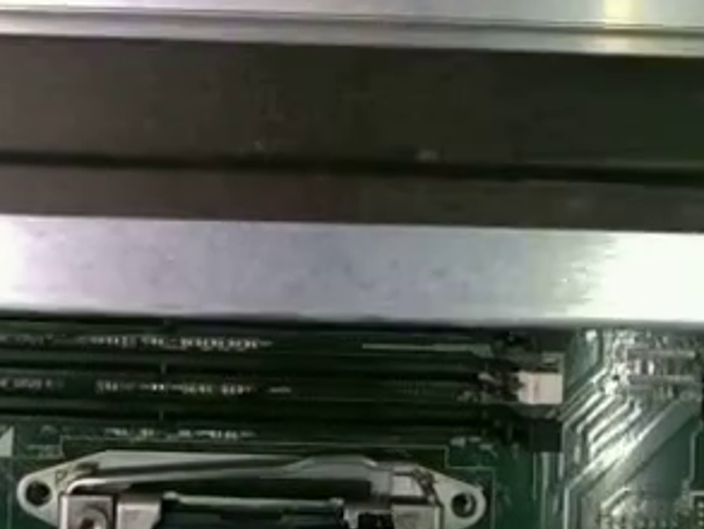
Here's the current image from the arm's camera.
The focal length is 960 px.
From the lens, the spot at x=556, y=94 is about 63 millimetres away.
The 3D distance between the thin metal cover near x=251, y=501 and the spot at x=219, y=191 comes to 155 millimetres.
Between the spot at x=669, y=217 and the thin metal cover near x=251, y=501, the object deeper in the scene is the thin metal cover near x=251, y=501.
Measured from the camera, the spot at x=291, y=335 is 211 millimetres away.
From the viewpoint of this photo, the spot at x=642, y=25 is 245 millimetres away.
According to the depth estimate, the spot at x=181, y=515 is 209 millimetres from the camera.
